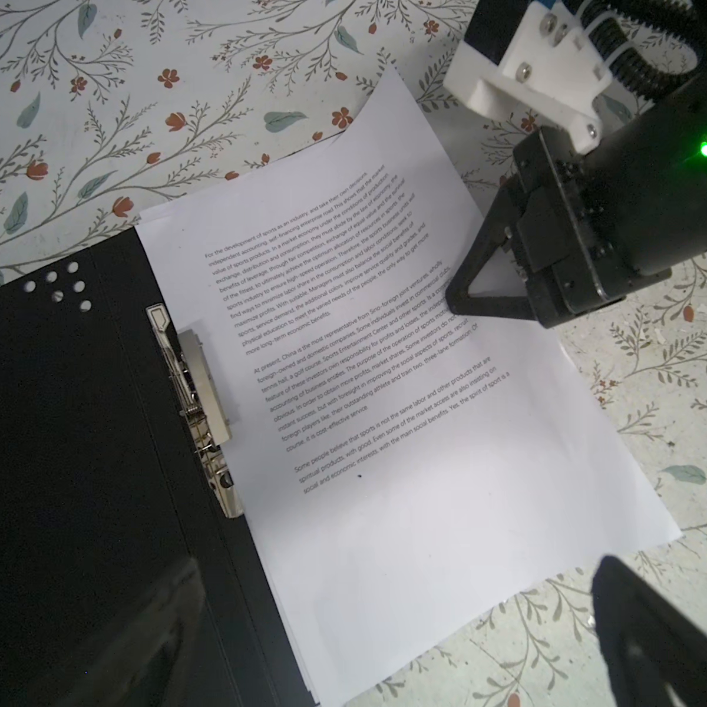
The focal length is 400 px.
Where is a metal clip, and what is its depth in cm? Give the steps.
Location: (188, 369)
Edge pixels: (167, 311), (237, 517)
Apparent size = √((237 - 167)² + (517 - 311)²) = 218 px
Actual size ≈ 12.9 cm
Depth = focal length × actual size / apparent size = 400 × 12.9 / 218 = 23.7 cm
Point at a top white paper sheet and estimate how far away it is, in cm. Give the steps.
Location: (436, 469)
Edge pixels: (234, 181), (492, 606)
Apparent size = √((492 - 234)² + (606 - 181)²) = 497 px
Actual size ≈ 31.0 cm
Depth = focal length × actual size / apparent size = 400 × 31.0 / 497 = 24.9 cm
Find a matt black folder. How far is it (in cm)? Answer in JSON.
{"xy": [19, 492], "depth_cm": 24.0}
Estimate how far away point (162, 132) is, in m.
0.302
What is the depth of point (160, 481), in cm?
24.2
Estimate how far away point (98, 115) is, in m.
0.305
